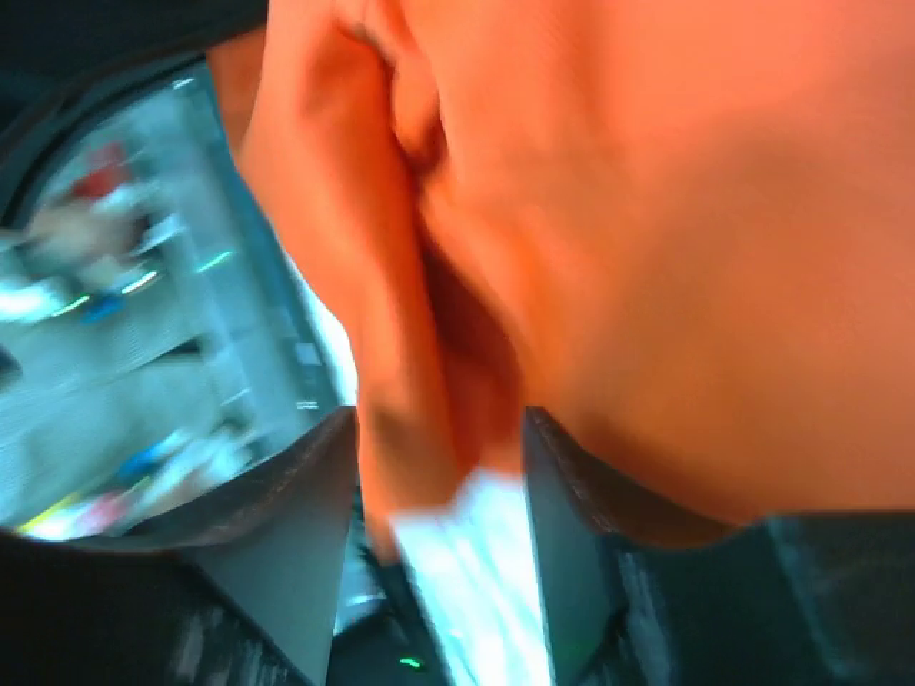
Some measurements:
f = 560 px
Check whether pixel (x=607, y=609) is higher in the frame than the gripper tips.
no
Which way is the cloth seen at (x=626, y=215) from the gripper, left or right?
right
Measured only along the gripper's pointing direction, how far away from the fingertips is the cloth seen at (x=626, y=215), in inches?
0.4in
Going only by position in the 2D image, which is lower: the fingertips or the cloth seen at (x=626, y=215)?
the fingertips
